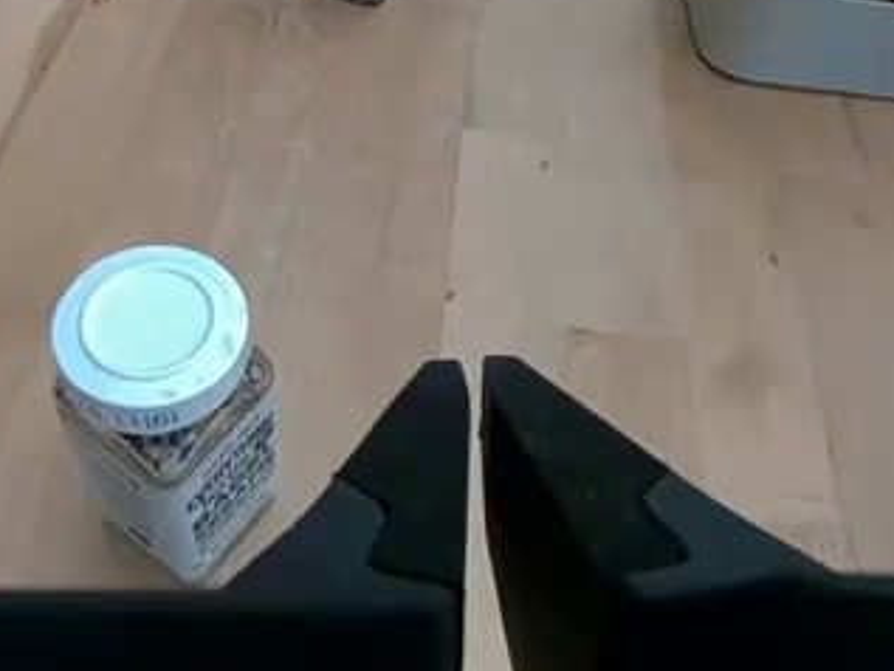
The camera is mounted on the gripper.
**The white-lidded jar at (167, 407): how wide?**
5.3 cm

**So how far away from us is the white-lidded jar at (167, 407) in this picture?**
19.7 cm, roughly.

